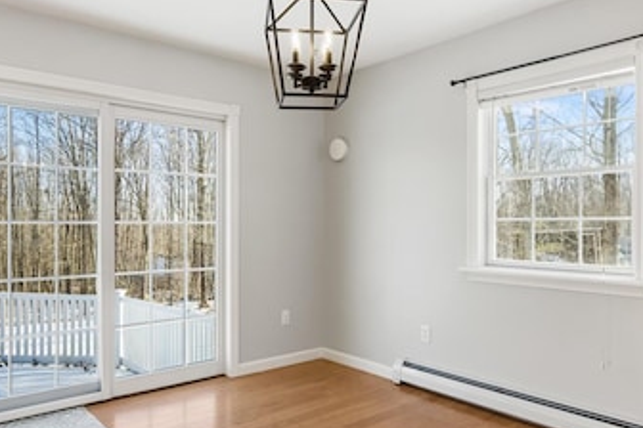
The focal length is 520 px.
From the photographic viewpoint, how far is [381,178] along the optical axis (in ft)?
14.0

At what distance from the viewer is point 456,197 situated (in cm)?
372

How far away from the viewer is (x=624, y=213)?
296 cm

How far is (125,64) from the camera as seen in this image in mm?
3652

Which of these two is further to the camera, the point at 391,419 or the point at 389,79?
the point at 389,79

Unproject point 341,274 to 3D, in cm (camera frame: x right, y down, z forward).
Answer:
(18, 55, 461)

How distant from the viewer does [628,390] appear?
2818 mm

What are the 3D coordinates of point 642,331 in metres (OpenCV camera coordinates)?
(1.72, 0.64, 2.79)

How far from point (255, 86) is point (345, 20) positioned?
1.16 m

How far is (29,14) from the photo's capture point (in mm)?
3281

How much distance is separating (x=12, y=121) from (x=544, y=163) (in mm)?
3341

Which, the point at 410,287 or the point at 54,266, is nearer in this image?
the point at 54,266

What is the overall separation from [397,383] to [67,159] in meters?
2.86

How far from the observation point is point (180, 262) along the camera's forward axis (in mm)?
3998

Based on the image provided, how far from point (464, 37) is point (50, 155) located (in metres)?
2.90

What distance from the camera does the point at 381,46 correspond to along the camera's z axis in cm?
398

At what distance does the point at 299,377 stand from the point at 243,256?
107cm

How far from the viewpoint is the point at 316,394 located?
146 inches

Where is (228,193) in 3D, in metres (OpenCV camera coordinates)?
(-0.74, -0.15, 4.17)

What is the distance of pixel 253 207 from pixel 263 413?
1.68m
